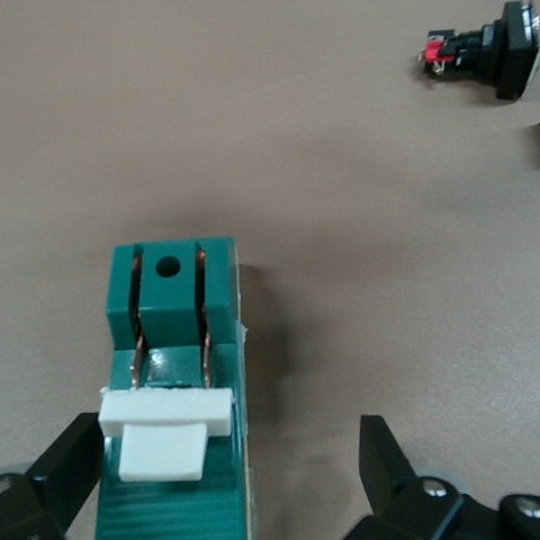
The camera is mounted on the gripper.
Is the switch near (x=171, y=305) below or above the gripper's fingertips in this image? In the image, the switch near (x=171, y=305) is above the gripper's fingertips.
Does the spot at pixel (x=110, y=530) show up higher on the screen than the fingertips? No.
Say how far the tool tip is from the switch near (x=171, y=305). 60 millimeters from the fingertips.
